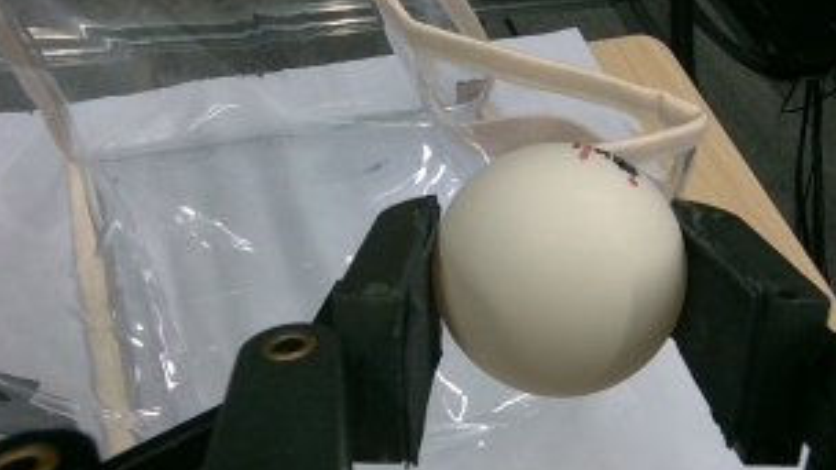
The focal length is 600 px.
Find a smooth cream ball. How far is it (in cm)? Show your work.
Position in the image: (559, 243)
Endpoints: (435, 269), (683, 269)
Span in pixels = 683 - 435 = 248 px
Physical span ≈ 3.6 cm
Depth = focal length · physical span / span in pixels = 600 · 3.6 / 248 = 8.7 cm
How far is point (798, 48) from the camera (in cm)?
143.9
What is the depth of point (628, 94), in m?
0.185
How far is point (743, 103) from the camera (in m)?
1.431
